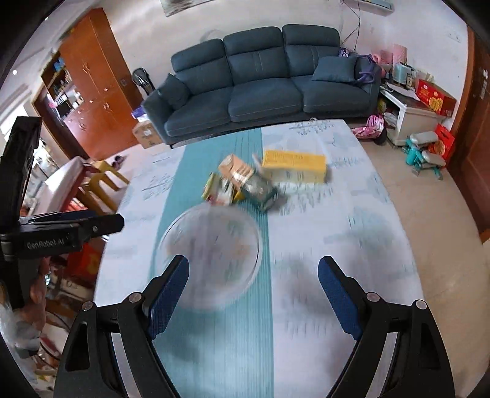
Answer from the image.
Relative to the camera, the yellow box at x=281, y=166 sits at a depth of 0.339 meters.
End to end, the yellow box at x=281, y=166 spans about 0.119 meters.
